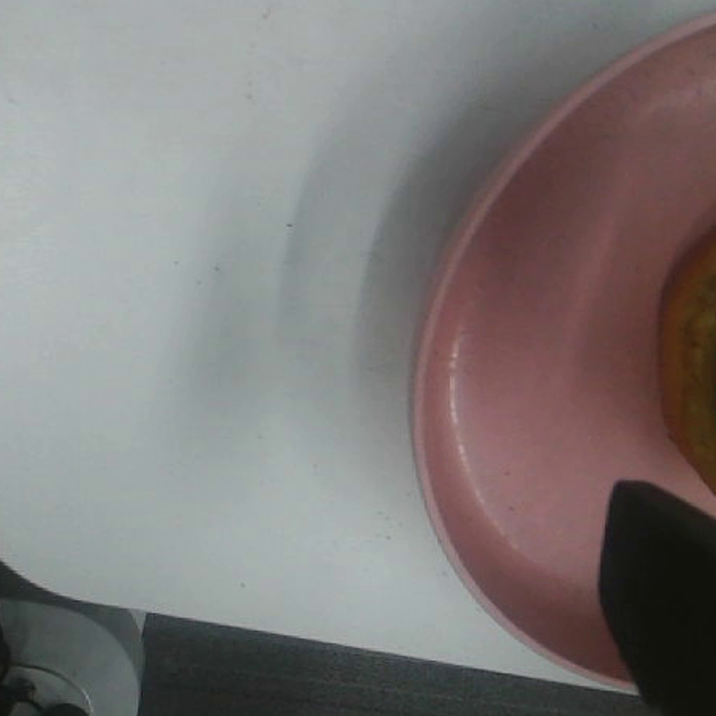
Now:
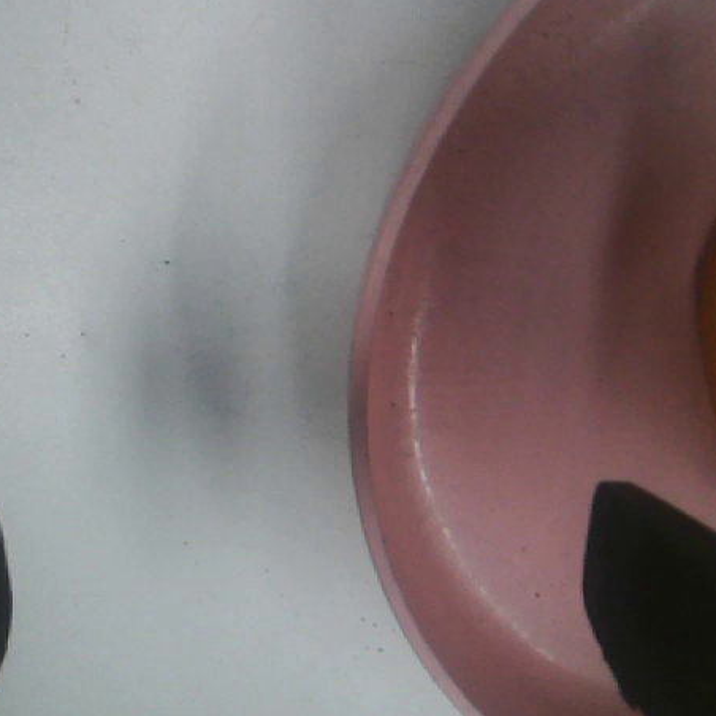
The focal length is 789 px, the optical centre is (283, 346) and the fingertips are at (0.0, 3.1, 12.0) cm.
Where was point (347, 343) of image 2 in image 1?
[413, 307]
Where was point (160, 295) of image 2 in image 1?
[277, 247]
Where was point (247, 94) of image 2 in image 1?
[371, 112]
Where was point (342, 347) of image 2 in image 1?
[407, 307]
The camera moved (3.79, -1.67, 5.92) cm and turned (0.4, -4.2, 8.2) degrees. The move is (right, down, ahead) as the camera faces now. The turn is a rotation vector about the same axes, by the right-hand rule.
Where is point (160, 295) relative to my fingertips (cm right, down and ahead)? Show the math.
Same point in image 1: (277, 247)
Lens distortion: small
Corrected for the turn = (277, 247) rotated by (-0.4, 4.2, -8.2) degrees = (321, 250)
Disparity in x = 321 − 160 = 161 px
Pixels from centre = 321 − 283 = 38 px
Depth = (focal length × move right − pixels from centre × move ahead) / disparity = (789 × 3.79 − 38 × 5.92) / 161 = (2990.31 − 224.96) / 161 = 2765.35 / 161 = 17.2 cm
Right of the camera = (x − centre x) × depth / focal length = (160 − 283) × 17.2 / 789 = -2.7 cm
Down from the camera = (y − centre y) × depth / focal length = (295 − 346) × 17.2 / 789 = -1.1 cm
Offset = (right, down, depth) − fingertips = (-2.7, -1.1, 17.2) − (0.0, 3.1, 12.0) = (-2.7, -4.2, 5.2) cm
Between the fingers? no
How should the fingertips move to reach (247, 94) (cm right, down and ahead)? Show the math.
Same point in image 1: (371, 112)
Lens distortion: small
Corrected for the turn = (371, 112) rotated by (-0.4, 4.2, -8.2) degrees = (395, 101)
Disparity in x = 395 − 247 = 148 px
Pixels from centre = 395 − 283 = 112 px
Depth = (focal length × move right − pixels from centre × move ahead) / disparity = (789 × 3.79 − 112 × 5.92) / 148 = (2990.31 − 663.04) / 148 = 2327.27 / 148 = 15.7 cm
Right of the camera = (x − centre x) × depth / focal length = (247 − 283) × 15.7 / 789 = -0.7 cm
Down from the camera = (y − centre y) × depth / focal length = (94 − 346) × 15.7 / 789 = -5.0 cm
Offset = (right, down, depth) − fingertips = (-0.7, -5.0, 15.7) − (0.0, 3.1, 12.0) = (-0.7, -8.1, 3.7) cm
Between the fingers? no
